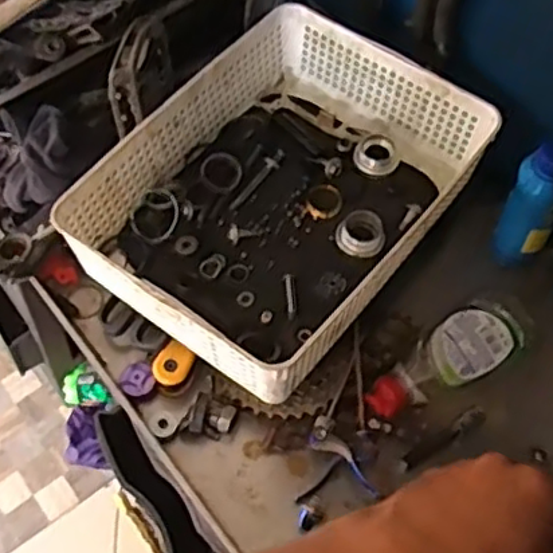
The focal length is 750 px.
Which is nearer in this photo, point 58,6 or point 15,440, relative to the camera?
point 58,6

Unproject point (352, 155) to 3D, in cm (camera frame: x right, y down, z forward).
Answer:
(7.2, -11.6, 72.6)

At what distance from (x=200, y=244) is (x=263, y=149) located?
121 mm

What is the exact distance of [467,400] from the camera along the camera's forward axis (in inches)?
25.76

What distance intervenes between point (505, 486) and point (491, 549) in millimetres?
37

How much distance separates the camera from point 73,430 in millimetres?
1402

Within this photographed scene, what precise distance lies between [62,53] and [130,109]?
0.417 ft

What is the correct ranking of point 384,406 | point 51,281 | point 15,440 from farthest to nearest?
point 15,440 > point 51,281 > point 384,406

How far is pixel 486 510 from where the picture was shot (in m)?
0.390

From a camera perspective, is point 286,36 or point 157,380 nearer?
point 157,380

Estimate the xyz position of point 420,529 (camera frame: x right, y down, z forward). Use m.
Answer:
(0.075, 0.131, 0.385)

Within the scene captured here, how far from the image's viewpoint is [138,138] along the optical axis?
659mm

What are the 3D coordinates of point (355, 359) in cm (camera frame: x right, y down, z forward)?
(6.9, 7.3, 66.5)

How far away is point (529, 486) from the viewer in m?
0.398

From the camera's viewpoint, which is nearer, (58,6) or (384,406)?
(384,406)

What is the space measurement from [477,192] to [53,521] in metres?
1.094

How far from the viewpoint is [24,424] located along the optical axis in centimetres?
151.5

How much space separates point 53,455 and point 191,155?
3.171 ft

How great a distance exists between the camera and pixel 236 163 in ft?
2.379

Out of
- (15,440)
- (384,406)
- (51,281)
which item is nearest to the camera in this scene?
(384,406)

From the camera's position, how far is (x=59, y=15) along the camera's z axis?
73.2 cm

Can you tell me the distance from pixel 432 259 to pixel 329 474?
0.252 m

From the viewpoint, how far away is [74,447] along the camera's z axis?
132.3cm
